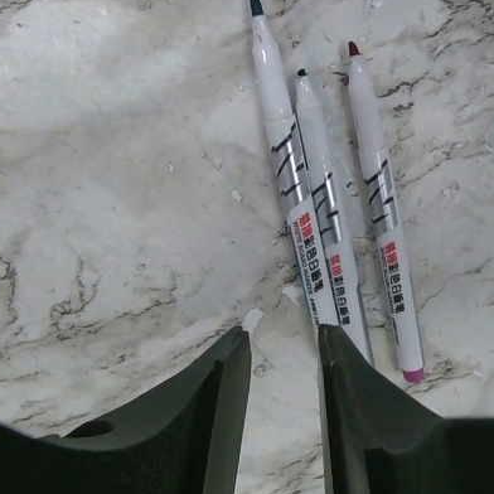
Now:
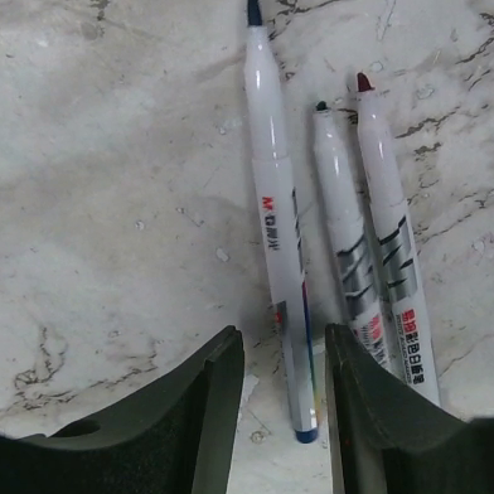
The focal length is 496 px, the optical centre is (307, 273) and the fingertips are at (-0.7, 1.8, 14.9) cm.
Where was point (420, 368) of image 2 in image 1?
[401, 297]
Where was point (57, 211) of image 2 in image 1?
[102, 153]
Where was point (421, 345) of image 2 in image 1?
[401, 276]
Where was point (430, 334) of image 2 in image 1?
[408, 269]
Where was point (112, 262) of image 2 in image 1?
[145, 200]
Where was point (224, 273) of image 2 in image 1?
[237, 212]
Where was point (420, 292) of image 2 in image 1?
[399, 229]
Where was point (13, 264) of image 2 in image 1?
[61, 200]
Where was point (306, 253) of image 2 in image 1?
[306, 193]
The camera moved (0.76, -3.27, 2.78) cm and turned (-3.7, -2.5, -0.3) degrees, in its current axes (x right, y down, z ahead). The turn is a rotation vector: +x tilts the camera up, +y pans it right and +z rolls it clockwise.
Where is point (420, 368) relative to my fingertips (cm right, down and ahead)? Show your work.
Match in image 1: (401, 297)
Lens distortion: small
Corrected for the turn = (401, 297) rotated by (3.7, 2.5, 0.3) degrees = (423, 266)
Shift in y = 266 − 368 = -102 px
Pixels from centre = 266 − 273 = -7 px
Depth = (focal length × move down − pixels from centre × move ahead) ÷ shift = (496 × (-3.27) − (-7) × 2.78) ÷ (-102) = (-1621.92 − (-19.46)) ÷ (-102) = -1602.46 ÷ (-102) = 15.7 cm
Right of the camera = (x − centre x) × depth ÷ focal length = (420 − 307) × 15.7 ÷ 496 = 3.6 cm
Down from the camera = (y − centre y) × depth ÷ focal length = (368 − 273) × 15.7 ÷ 496 = 3.0 cm
Offset = (right, down, depth) − fingertips = (3.6, 3.0, 15.7) − (-0.7, 1.8, 14.9) = (4.3, 1.2, 0.8) cm
Would the fingertips close on that exact spot? maybe
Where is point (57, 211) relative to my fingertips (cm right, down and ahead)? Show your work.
Match in image 1: (102, 153)
Lens distortion: small
Corrected for the turn = (102, 153) rotated by (3.7, 2.5, 0.3) degrees = (124, 120)
Shift in y = 120 − 211 = -91 px
Pixels from centre = 120 − 273 = -153 px
Depth = (focal length × move down − pixels from centre × move ahead) ÷ shift = (496 × (-3.27) − (-153) × 2.78) ÷ (-91) = (-1621.92 − (-425.34)) ÷ (-91) = -1196.58 ÷ (-91) = 13.1 cm
Right of the camera = (x − centre x) × depth ÷ focal length = (57 − 307) × 13.1 ÷ 496 = -6.6 cm
Down from the camera = (y − centre y) × depth ÷ focal length = (211 − 273) × 13.1 ÷ 496 = -1.6 cm
Offset = (right, down, depth) − fingertips = (-6.6, -1.6, 13.1) − (-0.7, 1.8, 14.9) = (-5.9, -3.4, -1.8) cm
Would the fingertips close on that exact spot? no
